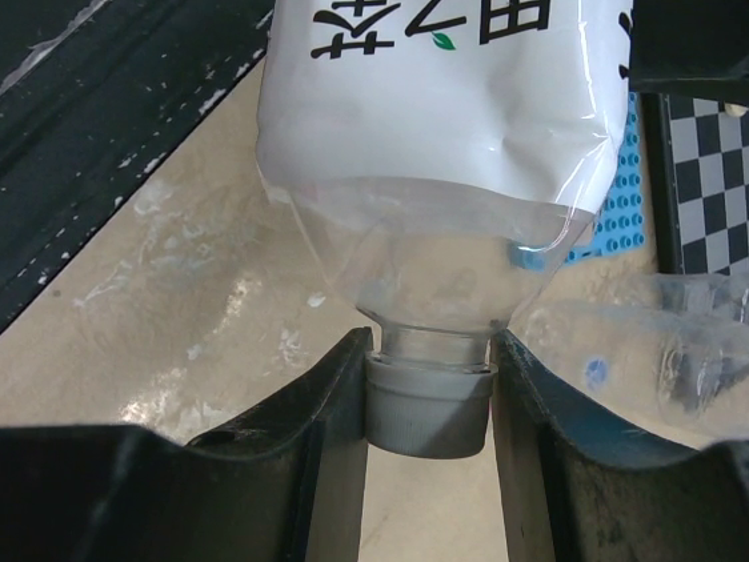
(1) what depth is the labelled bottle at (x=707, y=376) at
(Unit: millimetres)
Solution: Approximately 265 millimetres.
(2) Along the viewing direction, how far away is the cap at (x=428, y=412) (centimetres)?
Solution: Approximately 11.2 centimetres.
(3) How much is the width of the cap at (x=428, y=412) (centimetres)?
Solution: Approximately 2.7 centimetres.
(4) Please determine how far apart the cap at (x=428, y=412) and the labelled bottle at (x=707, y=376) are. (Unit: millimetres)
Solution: Approximately 208 millimetres.
